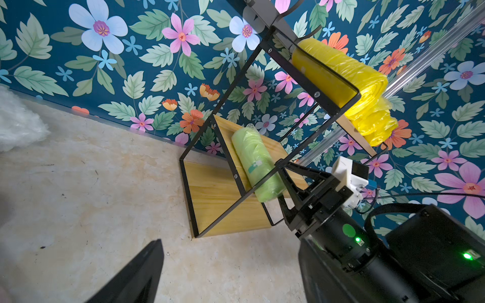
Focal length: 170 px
Input: Does the extended centerline of the gripper come within 4 centimeters of the light green roll at pixel 258,164?
Output: no
Input: After going 9 centimeters forward, am I still short of the light green roll at pixel 258,164?
Output: yes
